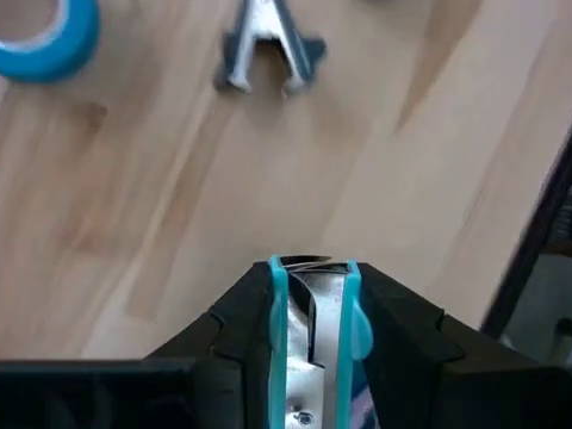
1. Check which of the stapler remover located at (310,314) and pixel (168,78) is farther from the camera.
pixel (168,78)
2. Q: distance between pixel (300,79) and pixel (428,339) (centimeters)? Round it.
about 15 cm
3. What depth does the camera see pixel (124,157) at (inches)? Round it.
about 8 in
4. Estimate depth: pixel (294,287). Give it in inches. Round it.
about 4 in
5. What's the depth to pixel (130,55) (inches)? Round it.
about 7 in
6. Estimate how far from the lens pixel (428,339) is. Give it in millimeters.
about 65 mm
